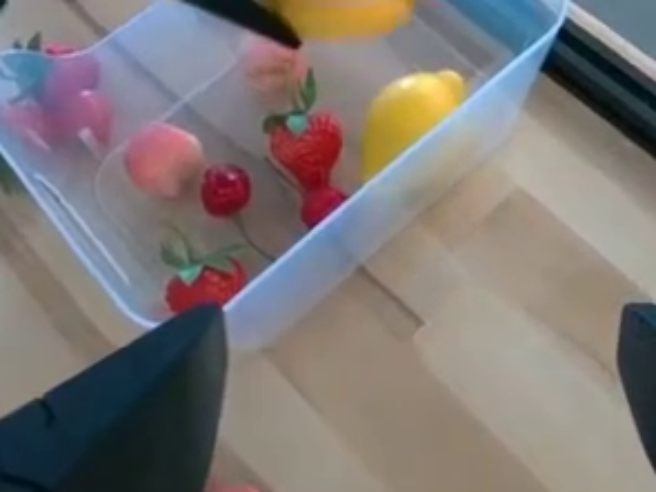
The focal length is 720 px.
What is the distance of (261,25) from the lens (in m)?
0.23

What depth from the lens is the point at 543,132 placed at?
1.068 ft

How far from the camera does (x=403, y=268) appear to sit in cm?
31.1

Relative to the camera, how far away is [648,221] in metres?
0.30

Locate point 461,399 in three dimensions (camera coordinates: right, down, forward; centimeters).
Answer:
(5.4, 6.1, 28.9)

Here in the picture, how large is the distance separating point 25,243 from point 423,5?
0.22m

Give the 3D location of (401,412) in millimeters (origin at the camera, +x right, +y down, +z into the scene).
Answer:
(30, 66, 289)

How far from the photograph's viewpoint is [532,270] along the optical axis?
0.30 m

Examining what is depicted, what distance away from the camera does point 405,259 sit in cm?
31.2

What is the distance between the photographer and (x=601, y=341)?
28.9 centimetres

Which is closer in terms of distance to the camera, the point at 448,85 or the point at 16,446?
the point at 16,446

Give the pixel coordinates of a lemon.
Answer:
[412,112]

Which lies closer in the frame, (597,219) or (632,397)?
(632,397)

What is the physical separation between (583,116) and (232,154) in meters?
0.16

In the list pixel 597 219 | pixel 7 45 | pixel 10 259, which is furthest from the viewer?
pixel 7 45

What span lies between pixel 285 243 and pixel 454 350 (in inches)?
3.36

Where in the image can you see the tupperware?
(490, 79)

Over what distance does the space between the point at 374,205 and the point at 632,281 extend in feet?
0.40

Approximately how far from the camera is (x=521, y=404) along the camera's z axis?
285 mm
